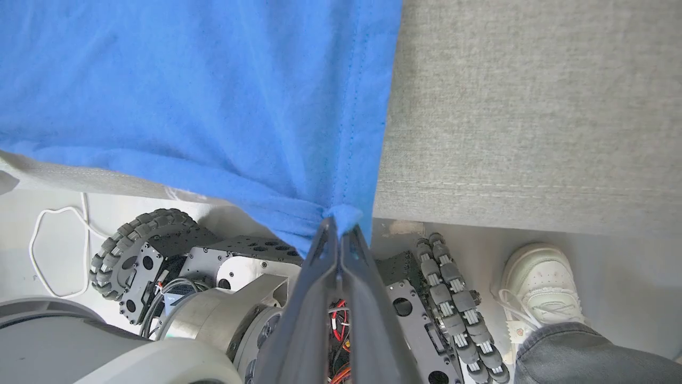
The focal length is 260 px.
* **farther target (the point at <250, 93>, the point at <113, 142>):** The point at <113, 142>
* **the point at <558, 357> depth:** 26 cm
* **viewer distance to the garment at <213, 107>:** 13 cm
* **farther from lens, the point at <238, 281> or the point at <127, 166>:** The point at <238, 281>
* **the point at <127, 166> distance from the garment at <213, 107>:** 8 cm
